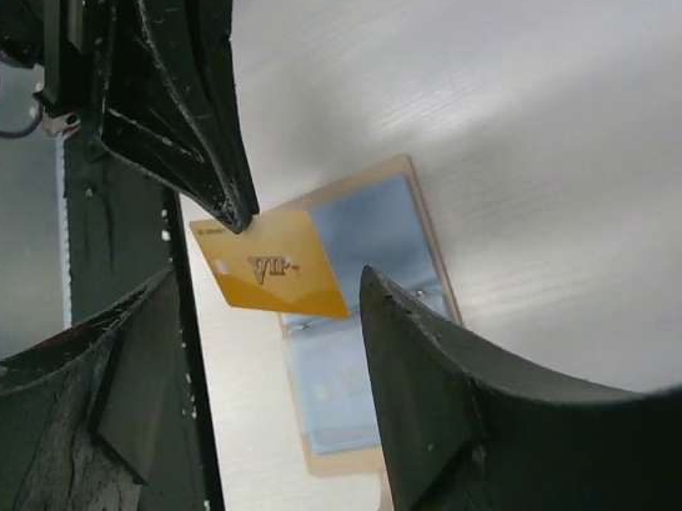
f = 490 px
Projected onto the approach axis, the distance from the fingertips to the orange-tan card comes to 43 mm.
